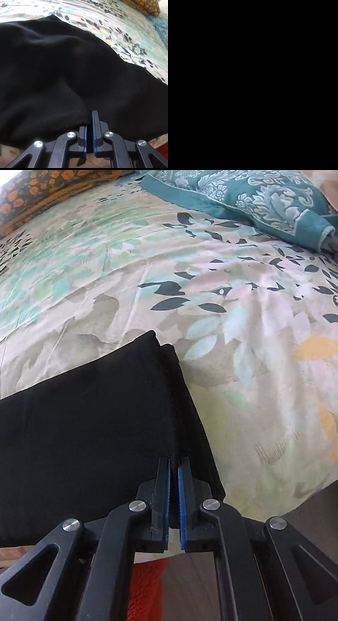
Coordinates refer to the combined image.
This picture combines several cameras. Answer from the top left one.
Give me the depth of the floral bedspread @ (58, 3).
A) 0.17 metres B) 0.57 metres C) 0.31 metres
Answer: C) 0.31 metres
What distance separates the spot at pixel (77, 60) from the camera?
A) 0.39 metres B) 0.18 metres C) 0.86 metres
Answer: B) 0.18 metres
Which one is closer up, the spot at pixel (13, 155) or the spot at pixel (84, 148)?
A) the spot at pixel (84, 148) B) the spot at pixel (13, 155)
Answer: A) the spot at pixel (84, 148)
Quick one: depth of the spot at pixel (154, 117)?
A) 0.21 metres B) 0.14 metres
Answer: A) 0.21 metres
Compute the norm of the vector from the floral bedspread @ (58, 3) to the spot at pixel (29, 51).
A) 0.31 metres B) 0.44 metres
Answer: A) 0.31 metres
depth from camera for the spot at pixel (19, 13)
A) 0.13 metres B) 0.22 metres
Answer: B) 0.22 metres
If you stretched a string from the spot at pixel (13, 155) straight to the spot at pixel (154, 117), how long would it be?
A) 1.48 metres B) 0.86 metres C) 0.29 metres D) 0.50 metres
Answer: C) 0.29 metres
